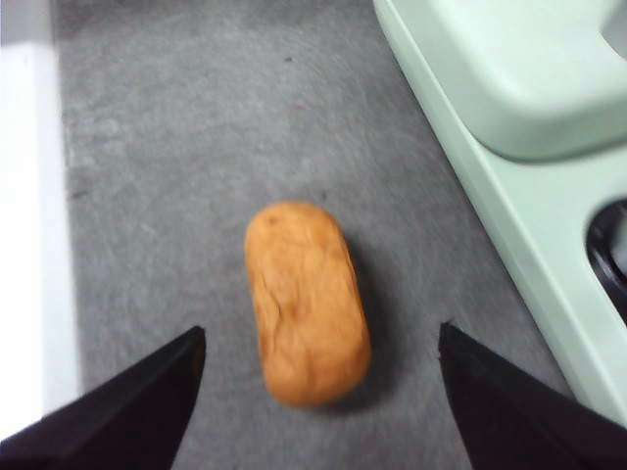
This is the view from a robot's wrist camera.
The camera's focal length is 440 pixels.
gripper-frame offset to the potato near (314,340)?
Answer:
Left by 0.003m / down by 0.028m / forward by 0.040m
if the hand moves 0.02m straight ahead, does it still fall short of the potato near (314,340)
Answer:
Yes
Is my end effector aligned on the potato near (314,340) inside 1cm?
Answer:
No
